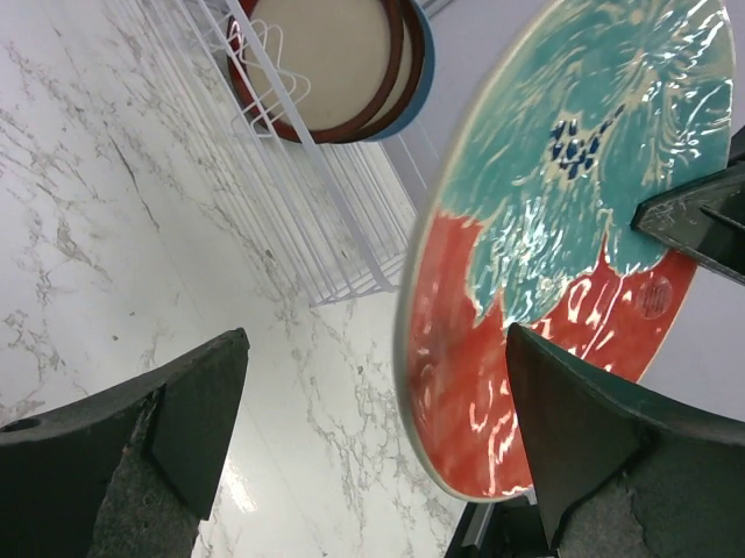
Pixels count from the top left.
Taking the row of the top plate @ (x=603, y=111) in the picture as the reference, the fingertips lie below it.
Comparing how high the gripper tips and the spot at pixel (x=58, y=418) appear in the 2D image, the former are higher.
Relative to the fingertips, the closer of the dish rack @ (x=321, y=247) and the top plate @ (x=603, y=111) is the top plate.
